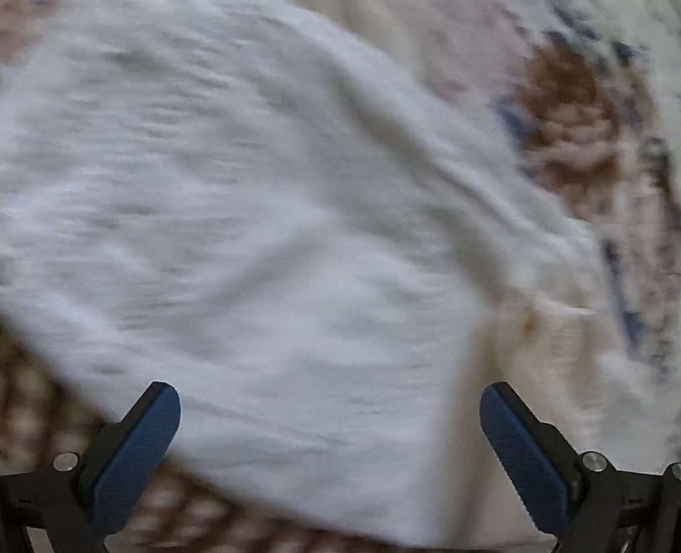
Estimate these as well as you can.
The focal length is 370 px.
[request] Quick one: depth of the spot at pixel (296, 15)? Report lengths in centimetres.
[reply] Around 16.1 centimetres.
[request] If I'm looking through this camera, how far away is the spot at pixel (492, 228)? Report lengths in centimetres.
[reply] About 21.3 centimetres.
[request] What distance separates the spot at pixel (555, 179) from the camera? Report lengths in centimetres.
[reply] It's 23.1 centimetres away.
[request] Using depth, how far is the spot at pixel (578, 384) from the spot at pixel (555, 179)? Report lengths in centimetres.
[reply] Roughly 16.9 centimetres in a straight line.
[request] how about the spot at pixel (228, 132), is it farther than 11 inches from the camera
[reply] no
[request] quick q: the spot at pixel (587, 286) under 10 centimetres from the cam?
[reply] no
